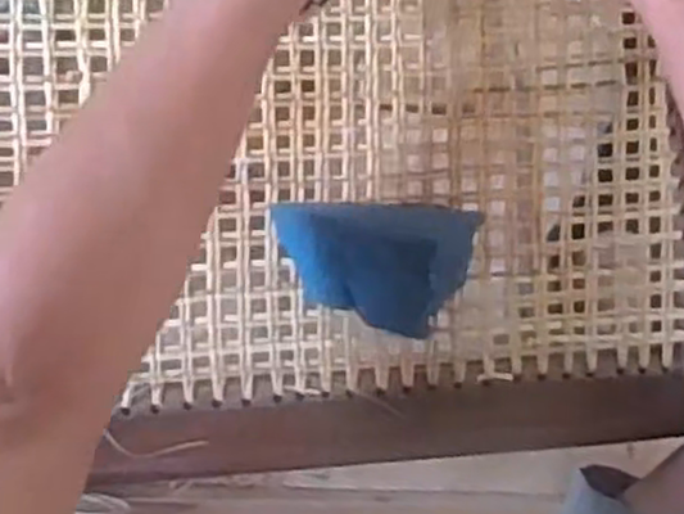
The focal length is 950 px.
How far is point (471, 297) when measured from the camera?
21.02 inches

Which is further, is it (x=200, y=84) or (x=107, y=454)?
(x=107, y=454)

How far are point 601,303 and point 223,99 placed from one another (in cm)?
26.4

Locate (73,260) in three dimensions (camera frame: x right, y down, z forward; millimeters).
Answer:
(-99, 1, 353)

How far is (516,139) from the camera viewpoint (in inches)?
20.91

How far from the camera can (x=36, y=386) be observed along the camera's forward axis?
1.143 ft

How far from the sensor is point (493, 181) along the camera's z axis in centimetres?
53.1

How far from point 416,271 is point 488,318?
0.088 m

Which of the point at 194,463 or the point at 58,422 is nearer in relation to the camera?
the point at 58,422

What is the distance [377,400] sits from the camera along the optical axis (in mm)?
530

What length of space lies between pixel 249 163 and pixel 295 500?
0.509 meters

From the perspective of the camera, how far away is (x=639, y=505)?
56.2 centimetres

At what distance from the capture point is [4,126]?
1.619ft

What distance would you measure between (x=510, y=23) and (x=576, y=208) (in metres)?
0.111

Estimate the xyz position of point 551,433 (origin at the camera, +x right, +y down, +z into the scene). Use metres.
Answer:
(0.122, 0.103, 0.550)

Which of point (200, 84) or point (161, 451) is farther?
point (161, 451)

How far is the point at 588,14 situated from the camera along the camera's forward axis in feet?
1.760

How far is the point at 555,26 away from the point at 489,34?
0.038 meters

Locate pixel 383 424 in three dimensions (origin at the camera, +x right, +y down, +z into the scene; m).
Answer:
(0.023, 0.094, 0.532)

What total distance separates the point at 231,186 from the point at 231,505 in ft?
1.588

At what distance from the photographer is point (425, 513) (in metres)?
0.918
